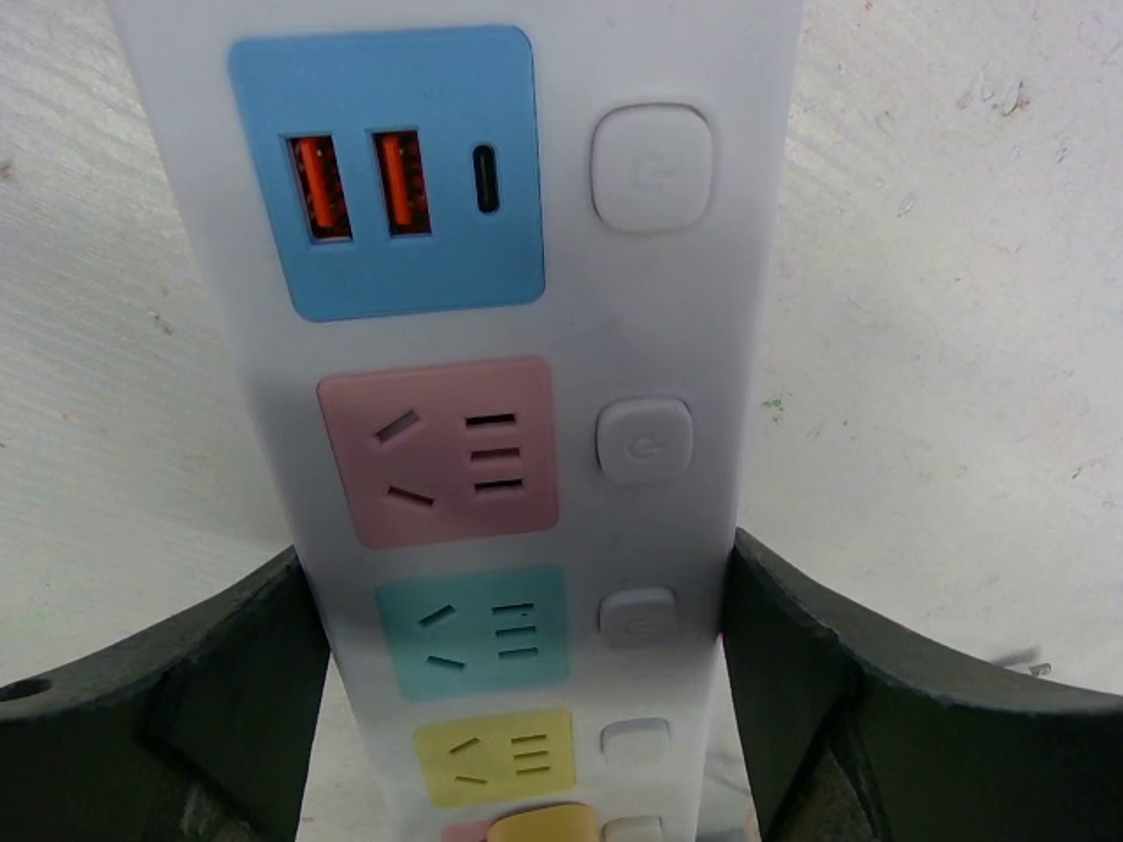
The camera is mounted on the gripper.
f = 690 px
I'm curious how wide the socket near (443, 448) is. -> 0.033 m
